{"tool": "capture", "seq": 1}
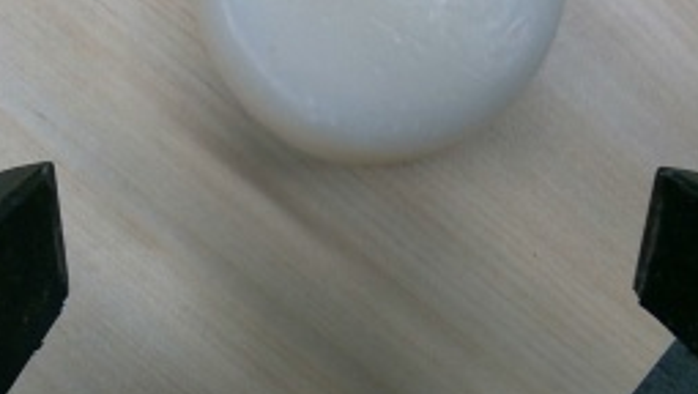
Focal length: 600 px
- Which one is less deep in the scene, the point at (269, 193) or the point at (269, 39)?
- the point at (269, 39)
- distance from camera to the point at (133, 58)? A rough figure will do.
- 127mm
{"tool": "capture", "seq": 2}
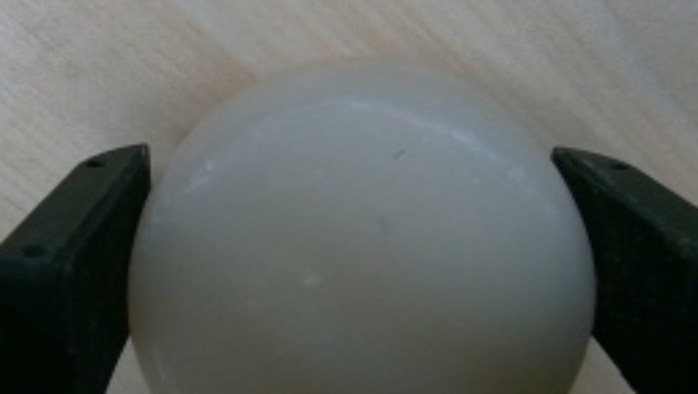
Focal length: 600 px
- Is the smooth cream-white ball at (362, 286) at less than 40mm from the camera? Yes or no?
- no
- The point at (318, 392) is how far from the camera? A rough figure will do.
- 81mm
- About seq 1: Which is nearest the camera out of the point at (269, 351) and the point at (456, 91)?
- the point at (456, 91)
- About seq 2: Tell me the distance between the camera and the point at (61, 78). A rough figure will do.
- 103mm
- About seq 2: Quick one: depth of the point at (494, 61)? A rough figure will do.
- 107mm
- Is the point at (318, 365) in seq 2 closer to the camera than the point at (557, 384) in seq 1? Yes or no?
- yes
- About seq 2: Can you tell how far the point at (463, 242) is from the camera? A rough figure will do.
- 78mm
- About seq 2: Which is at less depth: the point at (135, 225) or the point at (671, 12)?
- the point at (135, 225)
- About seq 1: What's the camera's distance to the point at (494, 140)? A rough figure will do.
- 140mm
